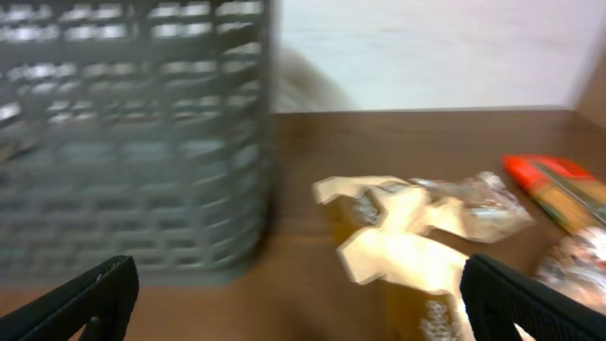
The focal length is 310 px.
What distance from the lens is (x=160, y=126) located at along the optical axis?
17.2 centimetres

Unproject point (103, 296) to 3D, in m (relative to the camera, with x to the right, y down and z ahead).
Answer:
(-0.051, 0.033, 0.078)

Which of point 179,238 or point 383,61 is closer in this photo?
point 179,238

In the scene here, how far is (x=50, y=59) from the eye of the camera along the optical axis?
0.147 m

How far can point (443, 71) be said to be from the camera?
0.584m

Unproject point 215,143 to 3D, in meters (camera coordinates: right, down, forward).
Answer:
(-0.052, -0.016, 0.189)

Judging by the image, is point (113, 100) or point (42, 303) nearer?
point (42, 303)

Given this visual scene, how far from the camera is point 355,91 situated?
608 millimetres

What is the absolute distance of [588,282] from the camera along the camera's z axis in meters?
0.225

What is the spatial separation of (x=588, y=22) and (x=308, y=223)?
2.019ft

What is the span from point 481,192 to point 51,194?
0.393 m

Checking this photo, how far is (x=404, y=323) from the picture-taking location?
23.1cm

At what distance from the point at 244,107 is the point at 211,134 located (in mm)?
27

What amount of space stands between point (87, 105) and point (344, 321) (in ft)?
0.797

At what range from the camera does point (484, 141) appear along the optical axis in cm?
51.2

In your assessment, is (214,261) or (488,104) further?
(488,104)

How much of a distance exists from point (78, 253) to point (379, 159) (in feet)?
1.263

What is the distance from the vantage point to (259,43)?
0.186 meters

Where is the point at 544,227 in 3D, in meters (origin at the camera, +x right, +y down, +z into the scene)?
(0.279, 0.067, 0.346)

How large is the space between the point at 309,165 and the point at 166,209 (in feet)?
0.890

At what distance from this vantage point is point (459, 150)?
0.490 metres

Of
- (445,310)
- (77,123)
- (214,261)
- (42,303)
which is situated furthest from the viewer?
(214,261)

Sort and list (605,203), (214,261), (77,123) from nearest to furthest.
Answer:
1. (77,123)
2. (214,261)
3. (605,203)
